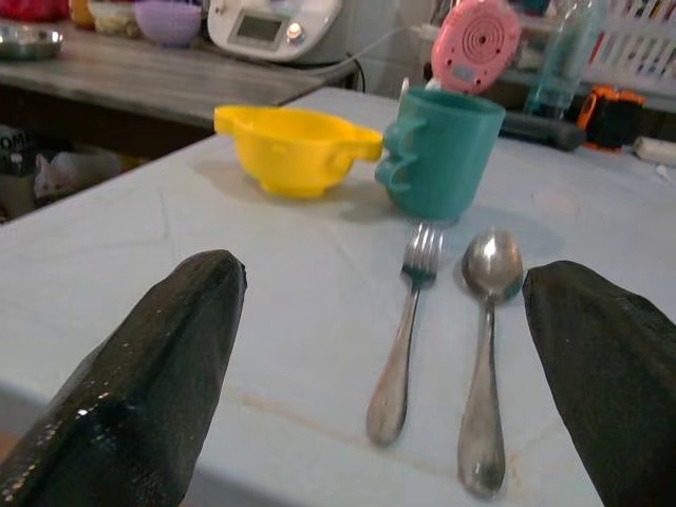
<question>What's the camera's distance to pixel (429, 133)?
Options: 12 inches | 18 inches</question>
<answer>12 inches</answer>
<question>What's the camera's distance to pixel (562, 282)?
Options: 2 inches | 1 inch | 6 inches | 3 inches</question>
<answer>3 inches</answer>
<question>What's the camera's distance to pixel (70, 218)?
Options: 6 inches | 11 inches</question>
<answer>11 inches</answer>
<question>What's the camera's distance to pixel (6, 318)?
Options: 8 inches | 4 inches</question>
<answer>8 inches</answer>
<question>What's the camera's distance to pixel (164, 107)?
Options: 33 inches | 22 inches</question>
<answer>22 inches</answer>
